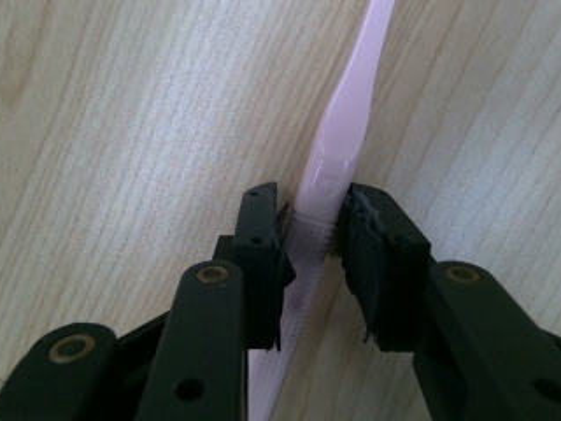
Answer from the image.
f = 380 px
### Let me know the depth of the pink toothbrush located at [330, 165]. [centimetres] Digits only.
9

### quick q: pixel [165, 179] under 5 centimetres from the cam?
No

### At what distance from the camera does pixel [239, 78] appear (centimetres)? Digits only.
10

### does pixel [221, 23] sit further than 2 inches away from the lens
Yes

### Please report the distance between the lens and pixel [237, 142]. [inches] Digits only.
4

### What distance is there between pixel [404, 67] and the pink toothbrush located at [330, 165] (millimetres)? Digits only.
34

